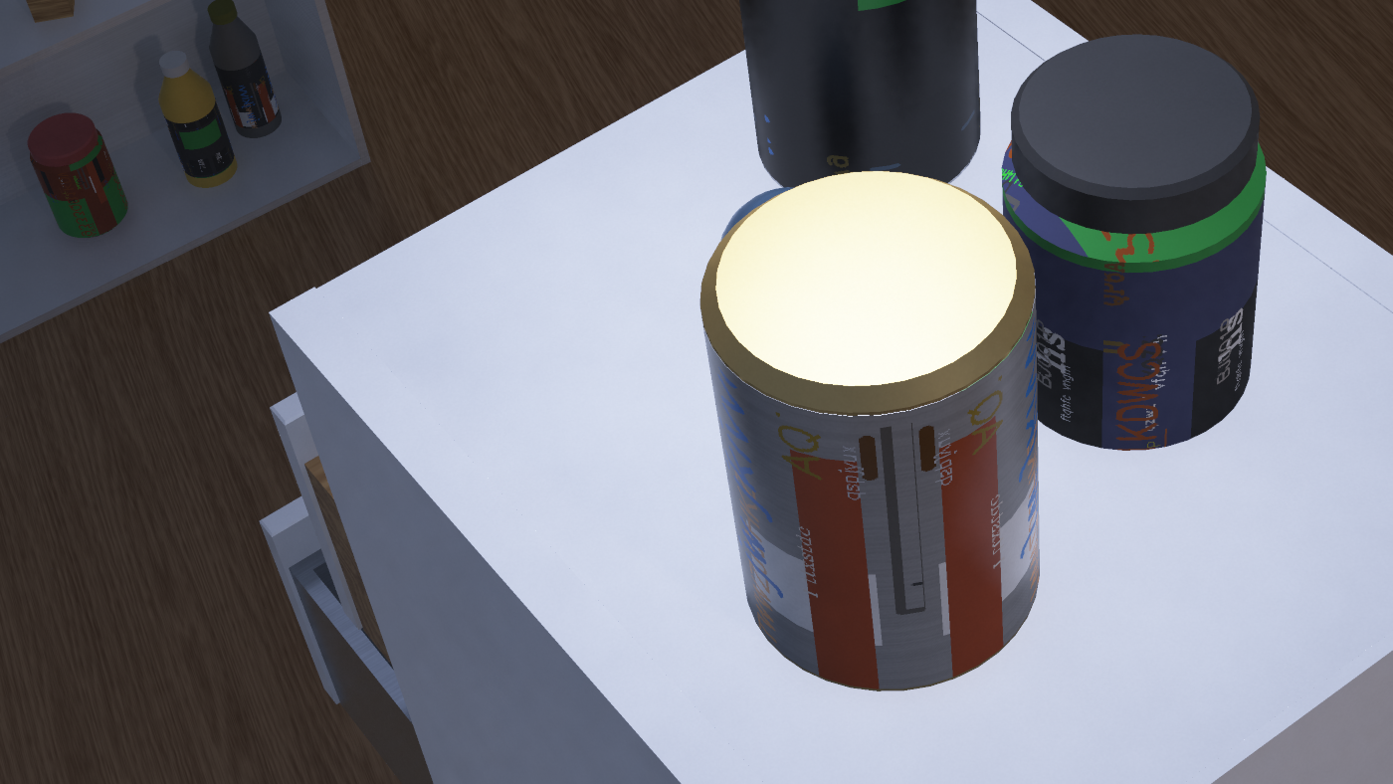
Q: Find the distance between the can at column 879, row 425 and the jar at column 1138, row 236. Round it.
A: 10 cm
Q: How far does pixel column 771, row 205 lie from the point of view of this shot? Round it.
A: 55 cm
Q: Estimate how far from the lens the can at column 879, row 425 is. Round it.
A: 52 cm
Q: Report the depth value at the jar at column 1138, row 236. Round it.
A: 58 cm
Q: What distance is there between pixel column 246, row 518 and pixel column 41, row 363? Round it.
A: 34 cm
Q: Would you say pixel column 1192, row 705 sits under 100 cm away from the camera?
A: Yes
